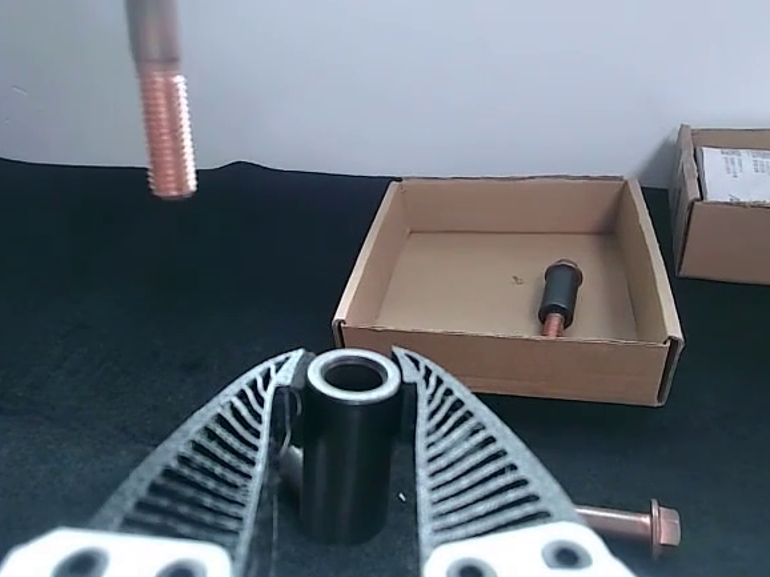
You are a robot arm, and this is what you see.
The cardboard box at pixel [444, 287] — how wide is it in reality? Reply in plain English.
The width of the cardboard box at pixel [444, 287] is 15.3 centimeters.
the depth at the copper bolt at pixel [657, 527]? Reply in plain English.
The range from the camera to the copper bolt at pixel [657, 527] is 22.1 centimeters.
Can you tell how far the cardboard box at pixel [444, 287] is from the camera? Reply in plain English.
The camera is separated from the cardboard box at pixel [444, 287] by 37.1 centimeters.
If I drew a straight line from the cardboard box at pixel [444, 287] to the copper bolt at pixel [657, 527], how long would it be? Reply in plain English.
Going straight from the cardboard box at pixel [444, 287] to the copper bolt at pixel [657, 527] covers 18.0 centimeters.
